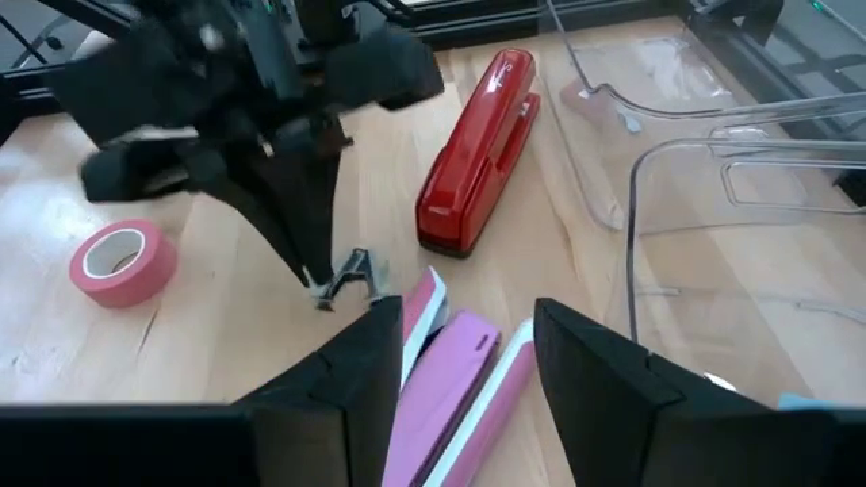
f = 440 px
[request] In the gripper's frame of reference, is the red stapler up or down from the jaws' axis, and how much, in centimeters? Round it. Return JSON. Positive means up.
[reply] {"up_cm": 2}
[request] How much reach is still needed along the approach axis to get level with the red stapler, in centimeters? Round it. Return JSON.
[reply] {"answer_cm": 21}
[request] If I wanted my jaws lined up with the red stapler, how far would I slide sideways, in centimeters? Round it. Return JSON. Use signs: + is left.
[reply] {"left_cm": -2}
